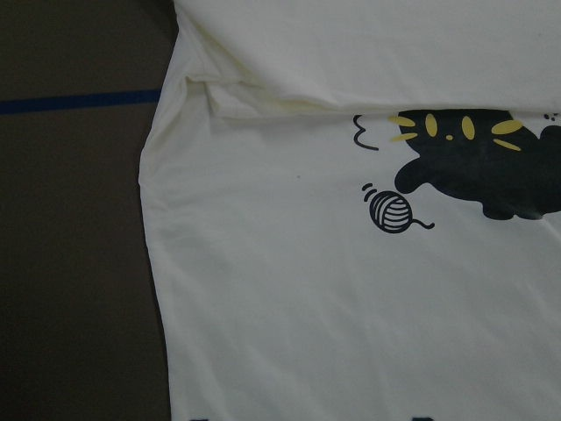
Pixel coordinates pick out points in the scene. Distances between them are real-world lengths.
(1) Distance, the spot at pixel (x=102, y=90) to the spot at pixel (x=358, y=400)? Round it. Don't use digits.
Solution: Ten inches.
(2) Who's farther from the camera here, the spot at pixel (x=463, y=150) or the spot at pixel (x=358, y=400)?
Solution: The spot at pixel (x=463, y=150).
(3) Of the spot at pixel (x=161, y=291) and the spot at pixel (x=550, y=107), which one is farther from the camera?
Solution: The spot at pixel (x=550, y=107).
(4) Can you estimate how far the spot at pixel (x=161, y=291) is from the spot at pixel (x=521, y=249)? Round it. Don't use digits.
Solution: Ten inches.
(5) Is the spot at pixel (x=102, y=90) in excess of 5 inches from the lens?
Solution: Yes.
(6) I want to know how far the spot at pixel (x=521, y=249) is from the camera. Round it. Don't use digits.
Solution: Eleven inches.
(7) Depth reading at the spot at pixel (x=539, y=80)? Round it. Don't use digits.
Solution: Thirteen inches.
